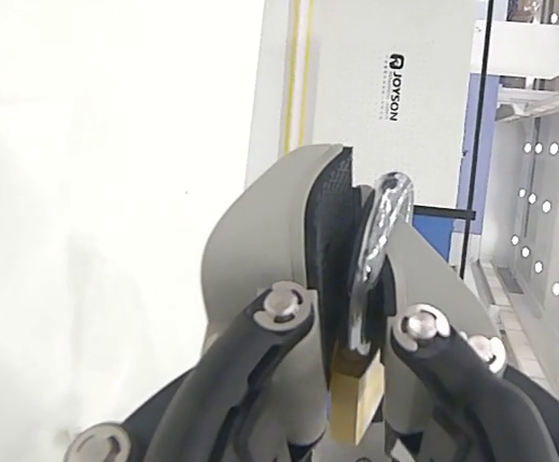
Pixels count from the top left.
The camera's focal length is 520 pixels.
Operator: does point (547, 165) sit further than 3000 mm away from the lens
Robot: yes
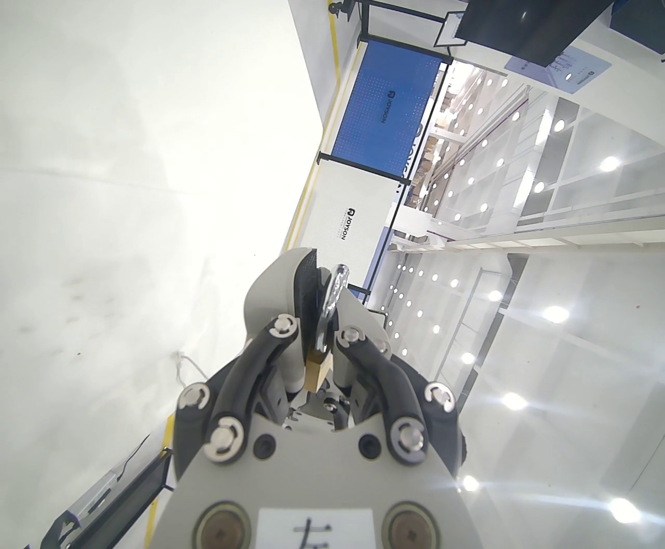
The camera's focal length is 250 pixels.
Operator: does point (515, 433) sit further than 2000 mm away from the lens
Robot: yes
